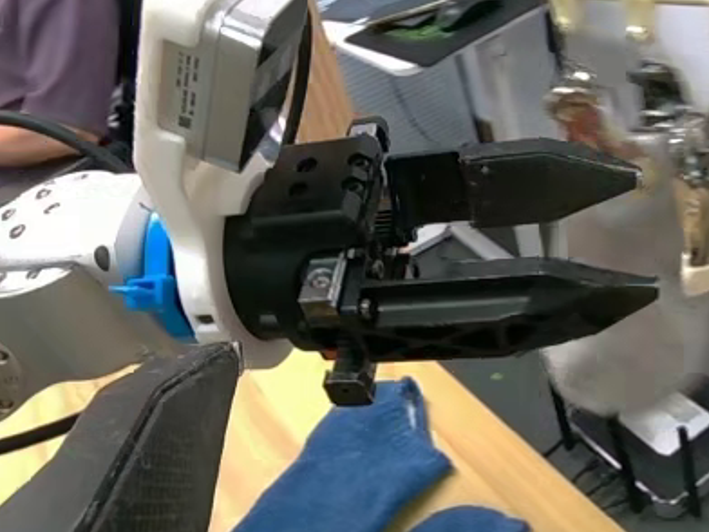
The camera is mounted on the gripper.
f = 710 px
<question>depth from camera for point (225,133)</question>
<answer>17.2 centimeters</answer>
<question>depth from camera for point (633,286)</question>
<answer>16.7 centimeters</answer>
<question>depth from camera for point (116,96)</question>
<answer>115.7 centimeters</answer>
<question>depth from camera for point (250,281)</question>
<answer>20.0 centimeters</answer>
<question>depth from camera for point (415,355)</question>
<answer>18.9 centimeters</answer>
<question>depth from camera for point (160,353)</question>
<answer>24.5 centimeters</answer>
